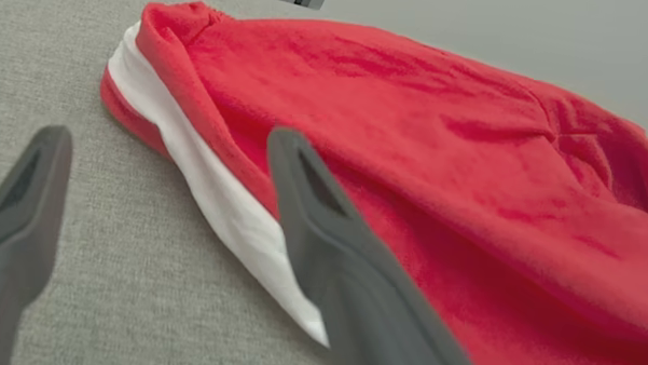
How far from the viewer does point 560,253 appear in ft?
0.678

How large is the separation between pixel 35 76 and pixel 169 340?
0.452ft

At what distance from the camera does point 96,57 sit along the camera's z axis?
24.6 centimetres

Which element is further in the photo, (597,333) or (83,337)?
(597,333)

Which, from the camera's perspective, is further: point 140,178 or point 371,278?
point 140,178

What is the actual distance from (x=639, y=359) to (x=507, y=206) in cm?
6.6

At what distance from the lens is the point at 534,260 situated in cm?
20.0

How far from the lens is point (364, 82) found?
9.37 inches

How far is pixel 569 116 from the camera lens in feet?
0.890

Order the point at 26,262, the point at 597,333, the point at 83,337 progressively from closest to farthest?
1. the point at 26,262
2. the point at 83,337
3. the point at 597,333

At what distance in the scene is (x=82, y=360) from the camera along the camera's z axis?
0.489ft

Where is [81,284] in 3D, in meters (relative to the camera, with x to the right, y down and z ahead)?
(-0.077, 0.034, 0.163)

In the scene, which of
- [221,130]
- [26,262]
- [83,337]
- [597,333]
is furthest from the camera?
[597,333]

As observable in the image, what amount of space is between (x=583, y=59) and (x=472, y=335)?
80.1 cm

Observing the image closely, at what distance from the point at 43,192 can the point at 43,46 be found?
0.645 feet

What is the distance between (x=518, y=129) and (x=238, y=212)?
13.6 cm

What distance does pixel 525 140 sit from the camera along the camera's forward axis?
10.10 inches

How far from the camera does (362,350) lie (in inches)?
2.79

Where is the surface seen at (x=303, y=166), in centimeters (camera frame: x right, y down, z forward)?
(-0.3, -0.3, 9.3)

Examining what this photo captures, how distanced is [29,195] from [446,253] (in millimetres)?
159

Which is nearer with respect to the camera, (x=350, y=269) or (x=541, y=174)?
(x=350, y=269)

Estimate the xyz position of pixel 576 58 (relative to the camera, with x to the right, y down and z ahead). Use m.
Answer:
(0.376, -0.192, 0.889)

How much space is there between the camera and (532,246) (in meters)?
0.202
